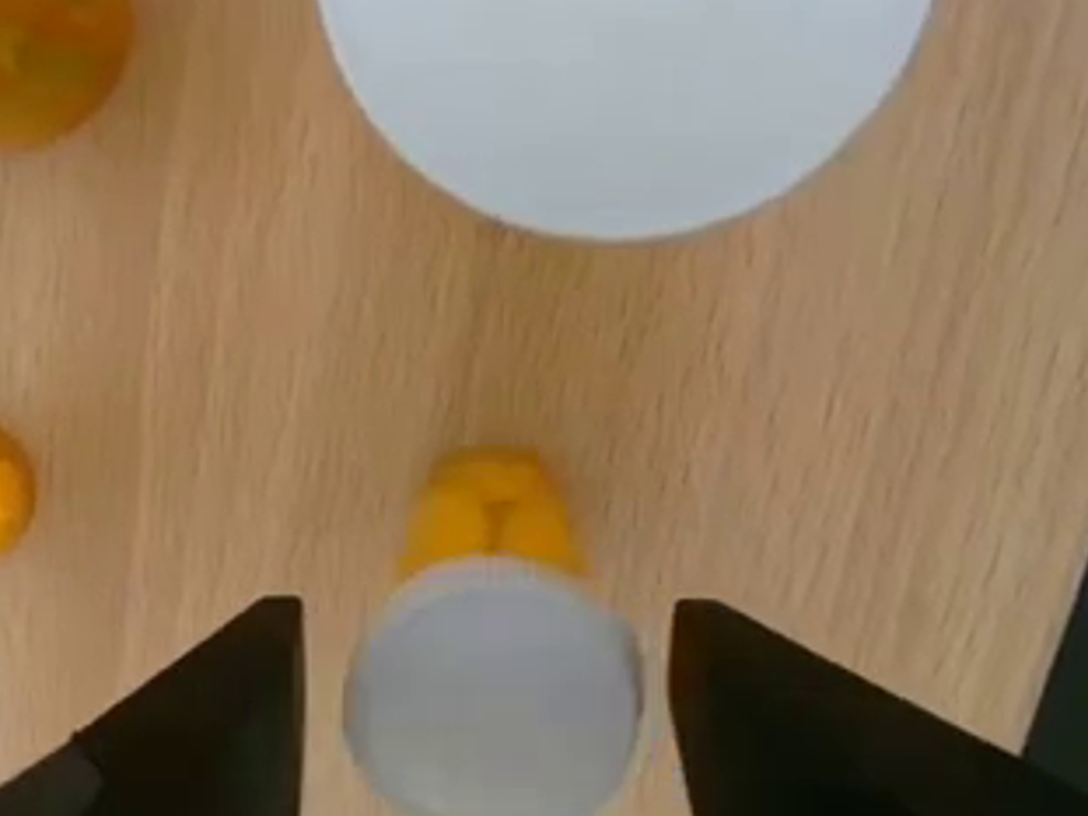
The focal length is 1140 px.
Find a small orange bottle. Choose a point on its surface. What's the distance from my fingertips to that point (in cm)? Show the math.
Where the fingertips would meet: at (485, 669), depth ≈ 11.0 cm
Small orange bottle: at (498, 688), depth ≈ 10.2 cm
Forward = object depth − fingertip depth = 10.2 − 11.0 = -0.8 cm
Right of the fingertips ≈ 0.0 cm
Down from the fingertips ≈ 0.0 cm
Distance = √(forward² + right² + down²) = √((-0.8)² + 0.0² + 0.0²) = 0.8 cm
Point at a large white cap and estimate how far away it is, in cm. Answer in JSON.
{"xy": [631, 5], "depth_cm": 8.5}
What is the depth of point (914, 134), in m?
0.143
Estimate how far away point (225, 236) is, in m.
0.155
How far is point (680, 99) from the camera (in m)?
0.086
